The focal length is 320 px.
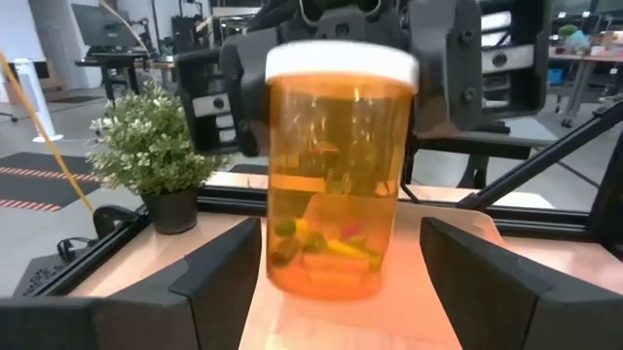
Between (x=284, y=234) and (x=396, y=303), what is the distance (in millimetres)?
319

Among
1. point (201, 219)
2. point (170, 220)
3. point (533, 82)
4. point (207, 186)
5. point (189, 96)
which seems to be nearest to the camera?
point (533, 82)

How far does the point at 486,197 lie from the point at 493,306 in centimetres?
46.6

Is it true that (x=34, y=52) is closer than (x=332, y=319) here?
No

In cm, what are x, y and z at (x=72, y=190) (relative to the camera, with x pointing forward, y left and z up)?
(245.1, 189.8, -9.7)

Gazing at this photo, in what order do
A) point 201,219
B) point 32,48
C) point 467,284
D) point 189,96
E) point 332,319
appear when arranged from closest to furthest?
point 467,284
point 189,96
point 332,319
point 201,219
point 32,48

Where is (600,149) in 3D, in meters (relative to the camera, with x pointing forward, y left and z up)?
(3.371, -3.090, 0.308)

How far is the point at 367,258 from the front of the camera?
88 mm

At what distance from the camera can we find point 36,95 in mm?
3472

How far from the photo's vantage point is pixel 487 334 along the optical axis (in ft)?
0.238

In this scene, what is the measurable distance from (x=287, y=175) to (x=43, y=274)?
1.015 metres

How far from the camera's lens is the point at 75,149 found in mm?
3299

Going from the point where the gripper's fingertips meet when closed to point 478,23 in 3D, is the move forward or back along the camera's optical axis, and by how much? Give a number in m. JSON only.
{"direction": "forward", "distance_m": 0.021}

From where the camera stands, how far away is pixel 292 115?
0.082 m

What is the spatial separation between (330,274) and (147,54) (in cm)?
421.9

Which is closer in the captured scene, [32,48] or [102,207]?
[102,207]

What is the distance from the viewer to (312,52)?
77mm

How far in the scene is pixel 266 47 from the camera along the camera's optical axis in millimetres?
143

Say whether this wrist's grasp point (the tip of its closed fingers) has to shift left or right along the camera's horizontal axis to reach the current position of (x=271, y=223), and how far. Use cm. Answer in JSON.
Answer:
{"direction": "left", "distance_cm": 2.3}

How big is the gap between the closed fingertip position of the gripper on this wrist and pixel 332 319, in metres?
0.271

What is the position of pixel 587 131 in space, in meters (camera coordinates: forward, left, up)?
(0.429, -0.376, 0.063)

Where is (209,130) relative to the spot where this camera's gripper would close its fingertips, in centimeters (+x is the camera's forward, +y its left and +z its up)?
(7.9, 7.3, 4.7)

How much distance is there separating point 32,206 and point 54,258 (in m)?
1.865

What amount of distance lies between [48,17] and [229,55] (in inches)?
253.83

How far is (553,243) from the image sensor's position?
48.6 centimetres

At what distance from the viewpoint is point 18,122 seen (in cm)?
424.2

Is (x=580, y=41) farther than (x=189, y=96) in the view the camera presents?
Yes
